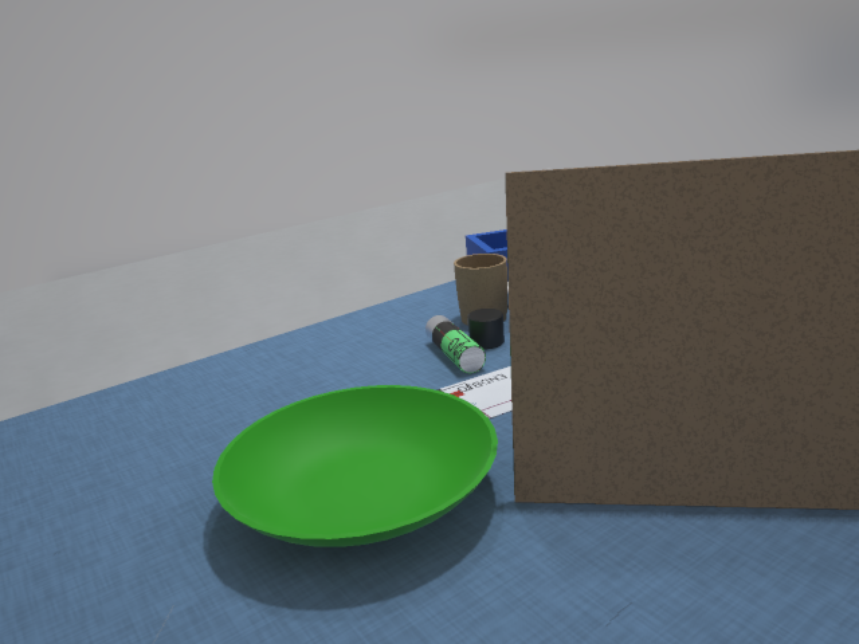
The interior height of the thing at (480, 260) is 1.8 in.
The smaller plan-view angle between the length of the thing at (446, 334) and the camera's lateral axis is 71°.
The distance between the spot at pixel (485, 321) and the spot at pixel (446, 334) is 1.2 in.
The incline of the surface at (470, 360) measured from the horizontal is 90°.
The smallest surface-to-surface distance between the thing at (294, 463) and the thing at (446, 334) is 2.8 in.
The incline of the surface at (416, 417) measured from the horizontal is 40°.
